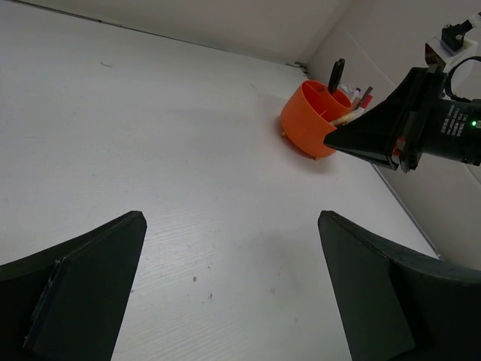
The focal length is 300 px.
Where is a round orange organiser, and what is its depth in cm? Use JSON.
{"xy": [308, 113], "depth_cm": 54.4}
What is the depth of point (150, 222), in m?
0.354
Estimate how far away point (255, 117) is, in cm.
60.4
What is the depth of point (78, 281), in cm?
9.0
